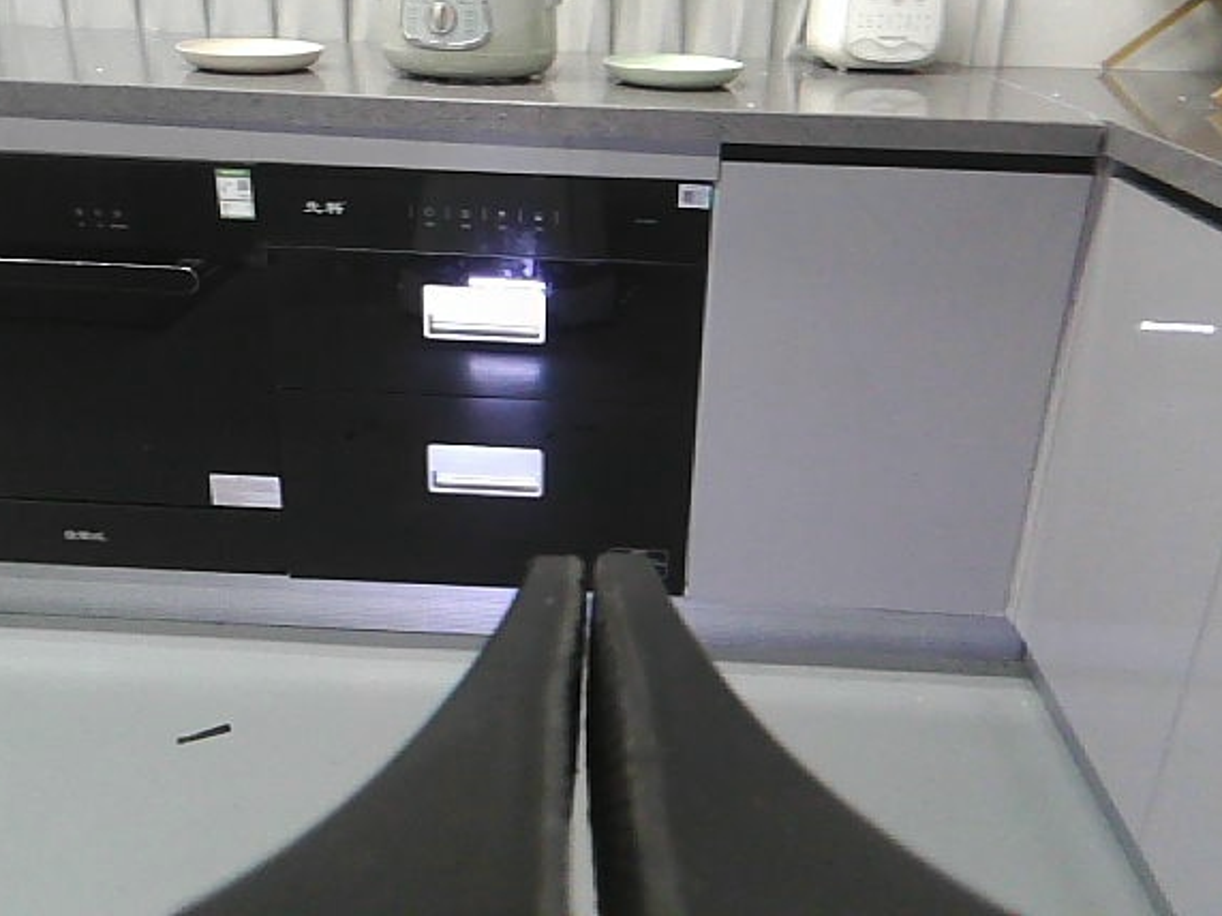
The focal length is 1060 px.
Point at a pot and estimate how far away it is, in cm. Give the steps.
Pixel: (444, 26)
Edges: (378, 23), (556, 28)
Apparent size = √((556 - 378)² + (28 - 23)²) = 178 px
Real size ≈ 23.6 cm
Depth = focal length · real size / apparent size = 1060 · 23.6 / 178 = 140.5 cm
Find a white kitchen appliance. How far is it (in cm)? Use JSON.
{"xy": [876, 16], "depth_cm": 163.6}
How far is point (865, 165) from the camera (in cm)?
130.5
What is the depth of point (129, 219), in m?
1.38
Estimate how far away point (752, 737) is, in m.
0.08
